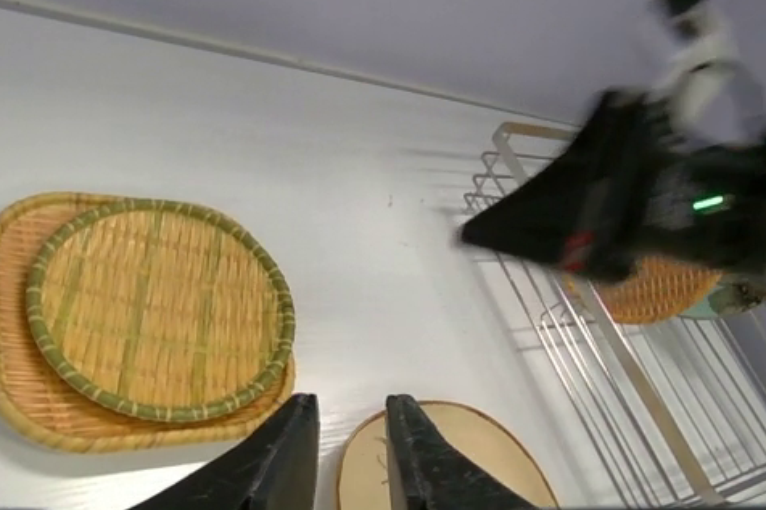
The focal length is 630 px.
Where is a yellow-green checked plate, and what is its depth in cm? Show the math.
Position in the image: (160, 309)
Endpoints: (26, 295), (293, 326)
Span in pixels = √((293 - 26)² + (326 - 295)²) = 269 px
Real span ≈ 17.4 cm
Distance = focal length · real span / span in pixels = 630 · 17.4 / 269 = 40.8 cm
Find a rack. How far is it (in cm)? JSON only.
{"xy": [710, 411], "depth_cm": 71.2}
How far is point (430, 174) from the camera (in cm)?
70.4
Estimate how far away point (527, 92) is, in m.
0.893
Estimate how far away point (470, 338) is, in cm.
58.9
